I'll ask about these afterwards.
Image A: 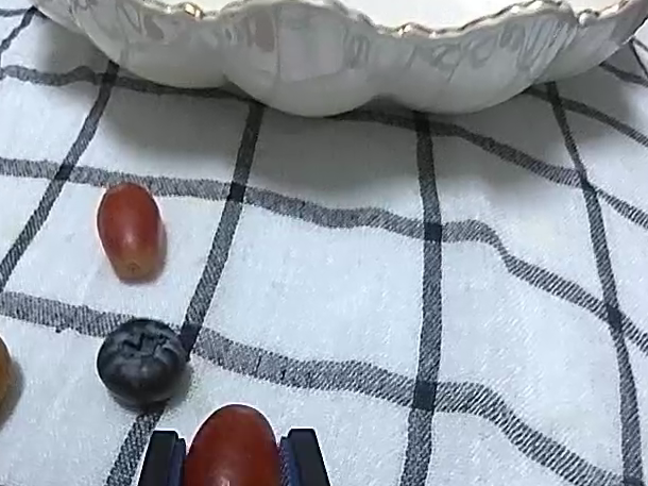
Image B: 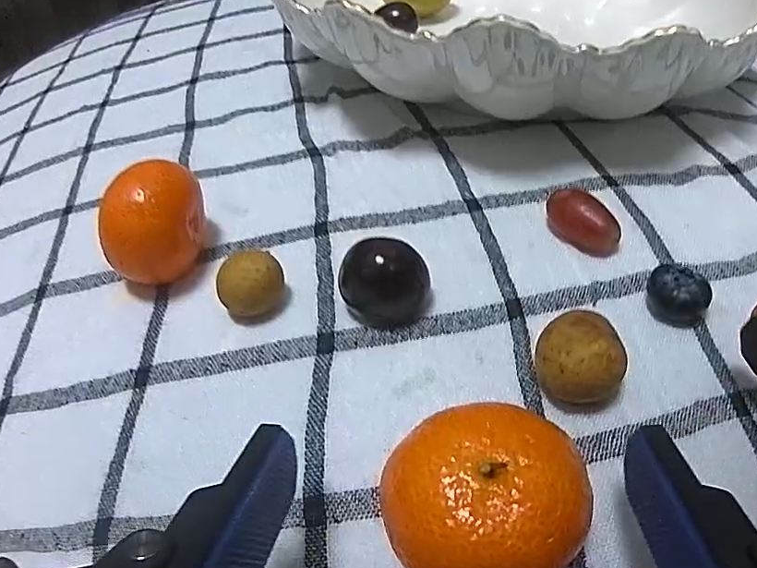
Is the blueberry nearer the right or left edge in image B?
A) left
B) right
B

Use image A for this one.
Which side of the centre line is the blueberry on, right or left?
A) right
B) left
B

